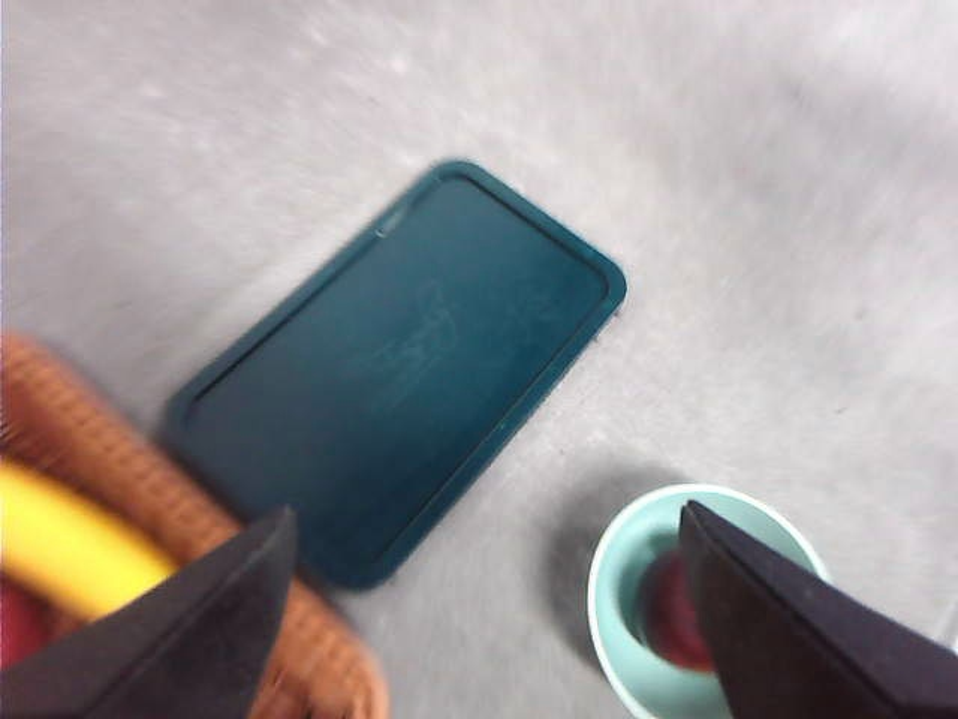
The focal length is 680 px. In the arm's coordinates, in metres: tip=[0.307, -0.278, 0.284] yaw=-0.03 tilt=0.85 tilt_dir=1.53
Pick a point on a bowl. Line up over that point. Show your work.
Bowl: at (629, 562)
Going straight down, the gripper lands at: (487, 657)
Error right in the image ≈ 0.078 m
Error up in the image ≈ 0.047 m
Image right, in the arm's axes = (cos(yaw), sin(yaw)) = (cos(-0.03), sin(-0.03)) = (1.000, -0.030)
Image up, in the arm's axes = (-sin(yaw), cos(yaw)) = (0.030, 1.000)
Move = error right * image right + error up * image up = 0.078 * (1.000, -0.030) + 0.047 * (0.030, 1.000) = (0.079, 0.045) m
New position = tip + move = (0.307, -0.278) + (0.079, 0.045) = (0.386, -0.233) m
Length of the move = sqrt(0.079^2 + 0.045^2) = 0.091 m
Lined up before the move (within 0.02 m)? 0.091 >= 0.02, so no
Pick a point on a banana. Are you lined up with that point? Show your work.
Banana: at (68, 547)
Going straight down, the gripper lands at: (487, 657)
Error right in the image ≈ -0.194 m
Error up in the image ≈ 0.042 m
Image right, in the arm's axes = (cos(yaw), sin(yaw)) = (cos(-0.03), sin(-0.03)) = (1.000, -0.030)
Image up, in the arm's axes = (-sin(yaw), cos(yaw)) = (0.030, 1.000)
Move = error right * image right + error up * image up = -0.194 * (1.000, -0.030) + 0.042 * (0.030, 1.000) = (-0.193, 0.048) m
New position = tip + move = (0.307, -0.278) + (-0.193, 0.048) = (0.114, -0.230) m
Length of the move = sqrt((-0.193)^2 + 0.048^2) = 0.199 m
Lined up (within 0.02 m)? 0.199 >= 0.02, so no
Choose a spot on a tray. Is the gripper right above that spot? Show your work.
Tray: at (406, 361)
Going straight down, the gripper lands at: (487, 657)
Error right in the image ≈ -0.050 m
Error up in the image ≈ 0.165 m
Image right, in the arm's axes = (cos(yaw), sin(yaw)) = (cos(-0.03), sin(-0.03)) = (1.000, -0.030)
Image up, in the arm's axes = (-sin(yaw), cos(yaw)) = (0.030, 1.000)
Move = error right * image right + error up * image up = -0.050 * (1.000, -0.030) + 0.165 * (0.030, 1.000) = (-0.045, 0.167) m
New position = tip + move = (0.307, -0.278) + (-0.045, 0.167) = (0.262, -0.111) m
Length of the move = sqrt((-0.045)^2 + 0.167^2) = 0.173 m
Lined up (within 0.02 m)? 0.173 >= 0.02, so no
